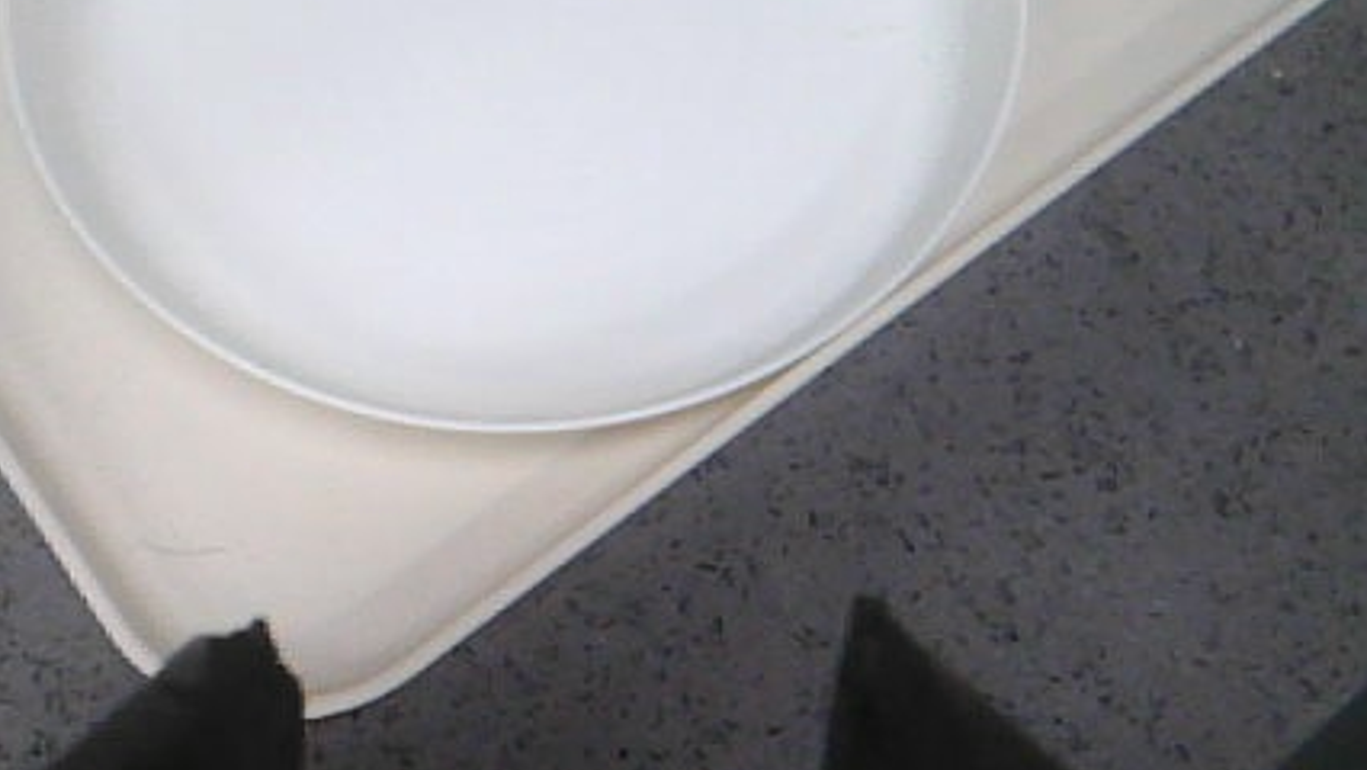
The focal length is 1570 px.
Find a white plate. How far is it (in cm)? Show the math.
Location: (511, 59)
Opposite edges: (8, 60), (1015, 60)
Size in the image = 1015 - 8 = 1007 px
Actual size: about 18.4 cm
Depth = focal length * actual size / size in the image = 1570 * 18.4 / 1007 = 28.7 cm
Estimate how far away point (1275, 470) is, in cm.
27.7
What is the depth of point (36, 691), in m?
0.262
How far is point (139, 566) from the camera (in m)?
0.268
